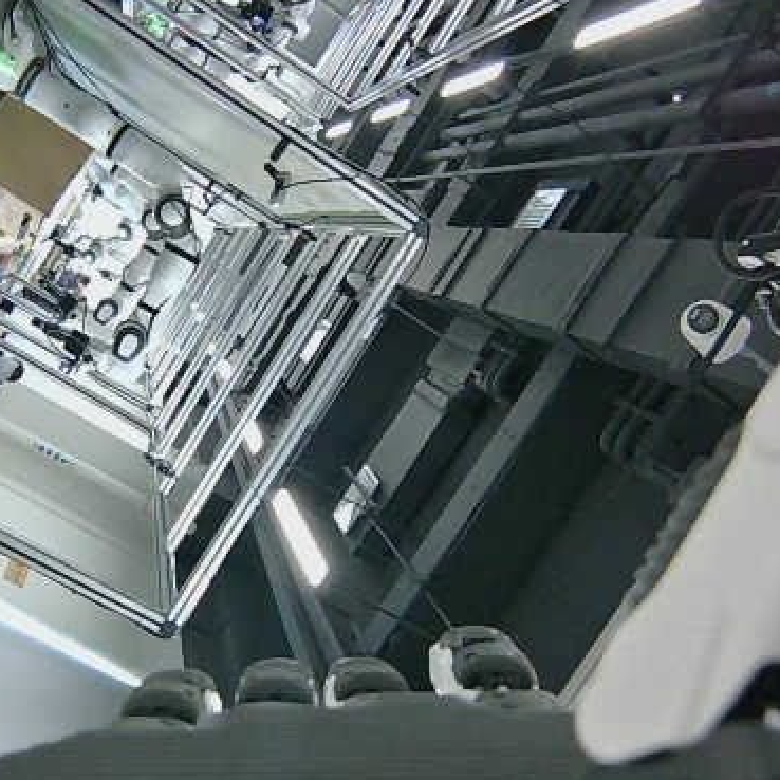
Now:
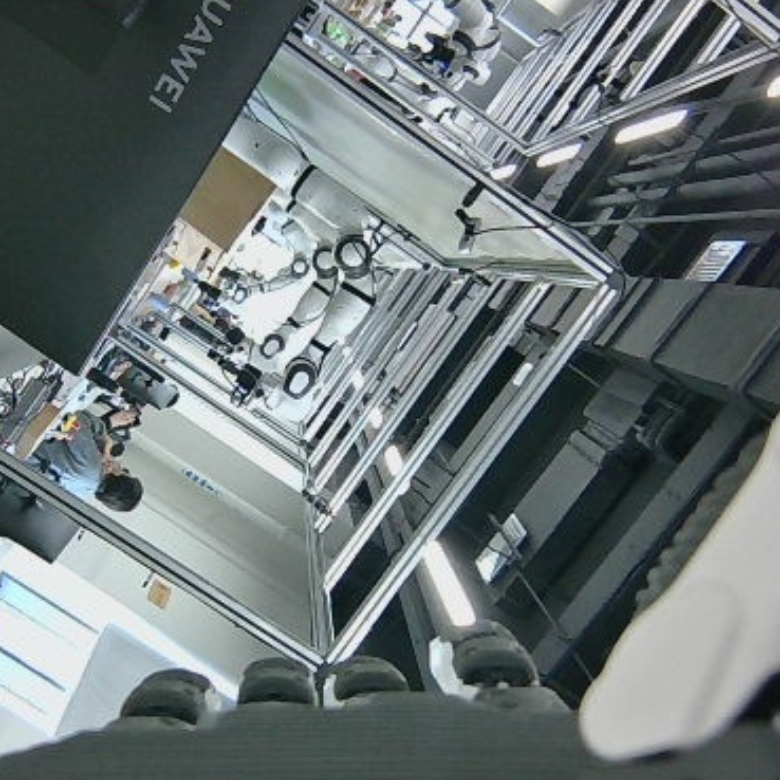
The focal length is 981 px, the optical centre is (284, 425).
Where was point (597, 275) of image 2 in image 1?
[403, 224]
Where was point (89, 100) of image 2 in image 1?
out of view
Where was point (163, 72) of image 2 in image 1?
out of view
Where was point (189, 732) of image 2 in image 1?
on the gripper
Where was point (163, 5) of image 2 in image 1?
out of view
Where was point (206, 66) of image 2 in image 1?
out of view
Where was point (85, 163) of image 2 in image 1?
out of view
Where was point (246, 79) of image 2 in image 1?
out of view
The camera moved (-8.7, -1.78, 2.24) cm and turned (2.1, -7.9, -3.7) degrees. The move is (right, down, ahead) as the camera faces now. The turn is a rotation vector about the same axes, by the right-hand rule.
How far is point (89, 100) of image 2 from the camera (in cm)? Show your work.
In image 1: out of view, so can't triangulate
Estimated depth ~ 70.9 cm
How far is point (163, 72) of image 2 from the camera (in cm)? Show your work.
In image 1: out of view, so can't triangulate
Estimated depth ~ 69.7 cm
